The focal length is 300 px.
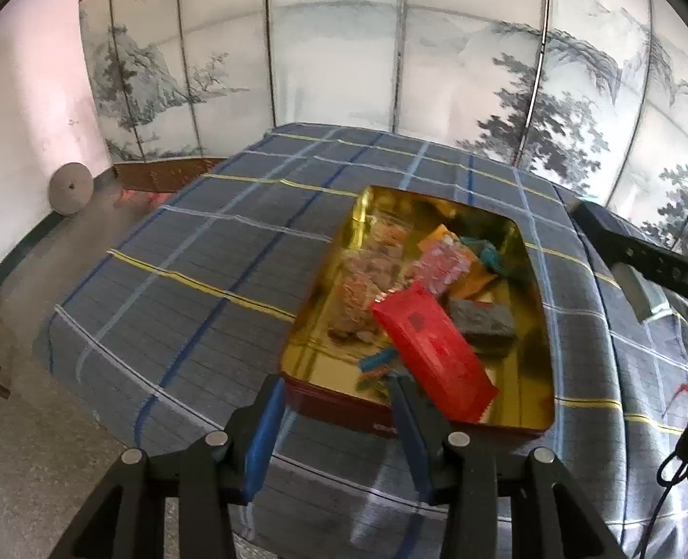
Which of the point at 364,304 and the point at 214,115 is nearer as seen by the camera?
the point at 364,304

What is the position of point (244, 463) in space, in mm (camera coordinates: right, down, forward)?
(-26, 48, 63)

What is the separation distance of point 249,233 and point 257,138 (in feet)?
3.625

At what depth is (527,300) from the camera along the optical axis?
0.733ft

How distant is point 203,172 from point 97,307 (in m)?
1.434

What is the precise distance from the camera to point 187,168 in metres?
1.440

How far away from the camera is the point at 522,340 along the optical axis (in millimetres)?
215

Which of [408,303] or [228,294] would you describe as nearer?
[408,303]

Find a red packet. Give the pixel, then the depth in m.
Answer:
(432, 349), 0.182 m

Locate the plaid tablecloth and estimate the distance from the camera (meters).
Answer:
(188,279), 0.274 meters

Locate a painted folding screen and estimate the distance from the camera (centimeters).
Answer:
(343,58), 88.0 centimeters

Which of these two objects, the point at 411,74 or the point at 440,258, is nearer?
the point at 440,258

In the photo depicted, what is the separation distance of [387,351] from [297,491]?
4.38 inches

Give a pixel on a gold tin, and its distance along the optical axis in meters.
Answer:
(528,312), 0.215 meters

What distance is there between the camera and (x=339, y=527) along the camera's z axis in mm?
128

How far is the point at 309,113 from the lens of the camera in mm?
1073

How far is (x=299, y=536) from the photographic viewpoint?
123 mm

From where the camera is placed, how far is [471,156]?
1.867 ft

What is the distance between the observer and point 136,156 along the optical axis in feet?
4.804

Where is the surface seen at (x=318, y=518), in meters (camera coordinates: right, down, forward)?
(-0.014, 0.141, 0.133)

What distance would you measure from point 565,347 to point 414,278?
6.78 inches
